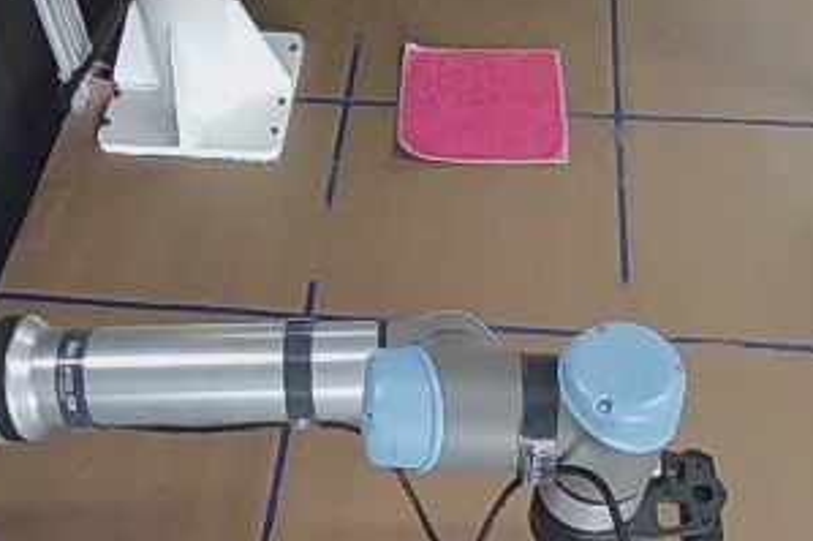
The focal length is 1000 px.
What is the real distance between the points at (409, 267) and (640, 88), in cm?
48.3
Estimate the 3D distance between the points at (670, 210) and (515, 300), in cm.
26.6
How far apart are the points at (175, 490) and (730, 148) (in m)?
0.892
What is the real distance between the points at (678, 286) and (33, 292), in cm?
81.8
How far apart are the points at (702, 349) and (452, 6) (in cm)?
73.5
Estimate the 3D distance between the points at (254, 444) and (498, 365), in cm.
60.3
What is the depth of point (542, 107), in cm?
146.4
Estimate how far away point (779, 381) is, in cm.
119.9
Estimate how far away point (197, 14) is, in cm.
130.5
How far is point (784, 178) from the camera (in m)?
1.395
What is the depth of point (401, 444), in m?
0.603
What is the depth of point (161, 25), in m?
1.329
